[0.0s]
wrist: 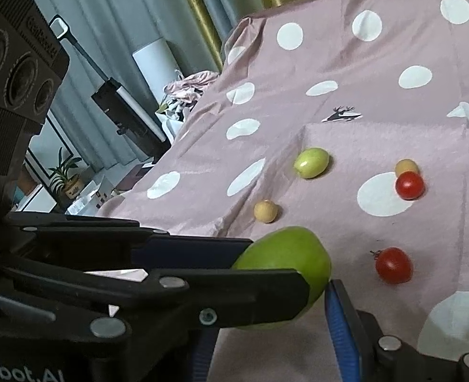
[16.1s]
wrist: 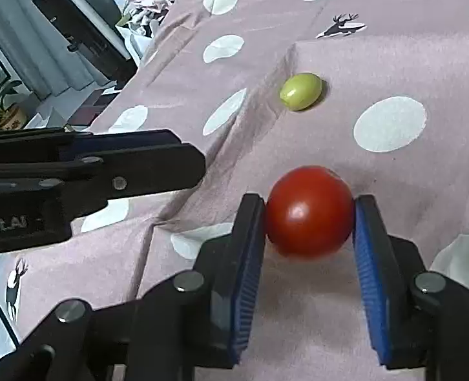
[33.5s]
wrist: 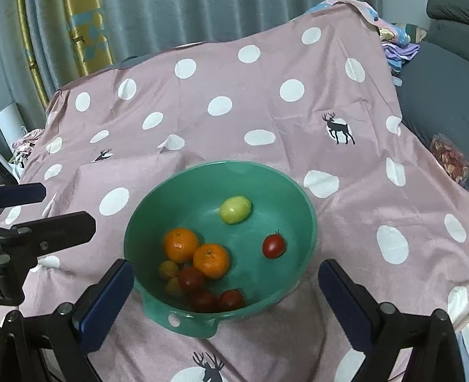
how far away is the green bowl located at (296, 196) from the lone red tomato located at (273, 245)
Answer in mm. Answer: 64 millimeters
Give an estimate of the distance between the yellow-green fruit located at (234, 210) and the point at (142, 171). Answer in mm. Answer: 229 millimeters
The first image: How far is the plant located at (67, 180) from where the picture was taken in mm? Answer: 2152 millimeters
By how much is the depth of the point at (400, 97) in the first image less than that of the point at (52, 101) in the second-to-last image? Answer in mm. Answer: 1885 millimeters
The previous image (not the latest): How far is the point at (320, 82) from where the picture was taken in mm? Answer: 400 millimeters
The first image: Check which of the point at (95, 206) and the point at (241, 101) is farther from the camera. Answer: the point at (95, 206)
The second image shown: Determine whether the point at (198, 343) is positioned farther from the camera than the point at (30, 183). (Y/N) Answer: N
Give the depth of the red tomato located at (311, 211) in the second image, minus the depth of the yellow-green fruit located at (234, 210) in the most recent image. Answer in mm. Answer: -186 millimeters
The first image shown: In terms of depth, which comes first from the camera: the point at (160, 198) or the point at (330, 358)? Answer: the point at (330, 358)
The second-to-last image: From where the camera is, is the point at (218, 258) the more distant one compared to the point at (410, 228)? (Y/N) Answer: N
